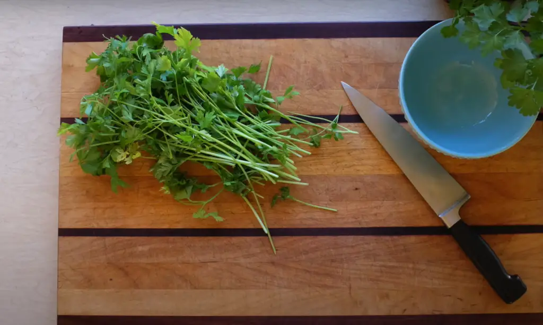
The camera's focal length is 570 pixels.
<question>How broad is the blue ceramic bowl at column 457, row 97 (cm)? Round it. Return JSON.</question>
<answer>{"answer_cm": 17}</answer>
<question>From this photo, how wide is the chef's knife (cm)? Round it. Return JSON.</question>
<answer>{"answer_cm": 4}</answer>
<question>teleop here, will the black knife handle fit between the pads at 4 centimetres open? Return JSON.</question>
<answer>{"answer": true}</answer>
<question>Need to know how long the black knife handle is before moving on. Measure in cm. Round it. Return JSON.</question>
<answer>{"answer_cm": 11}</answer>
